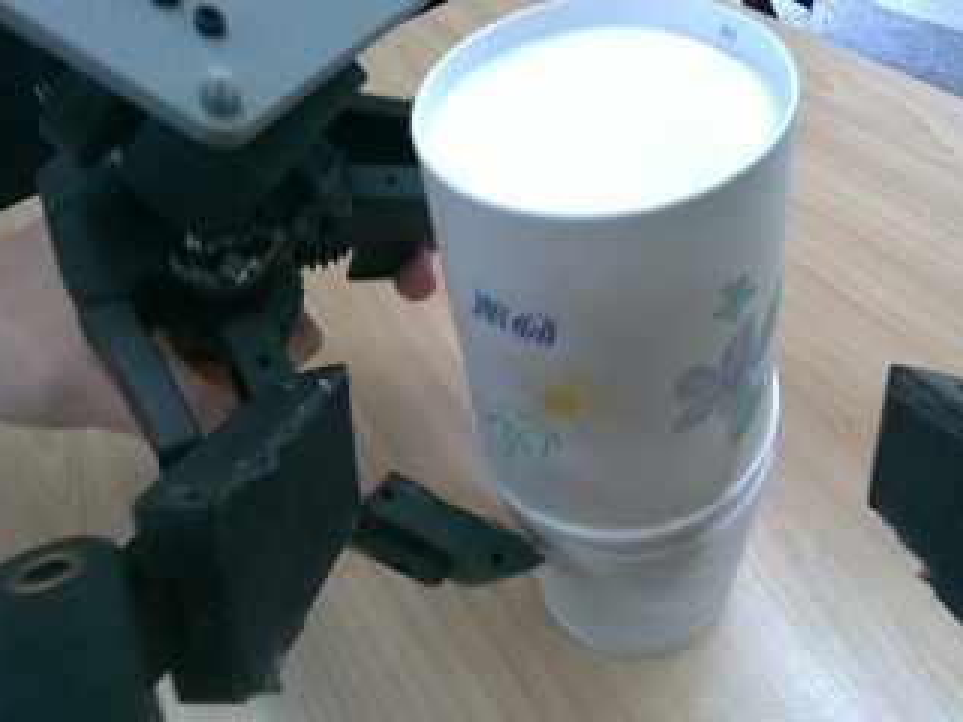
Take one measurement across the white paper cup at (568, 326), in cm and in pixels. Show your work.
Physical span ≈ 5.3 cm
Endpoints: (458, 326), (774, 326)
Span in pixels = 774 − 458 = 316 px
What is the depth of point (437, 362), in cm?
30.8
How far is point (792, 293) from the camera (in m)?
0.30
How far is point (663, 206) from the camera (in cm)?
8.2
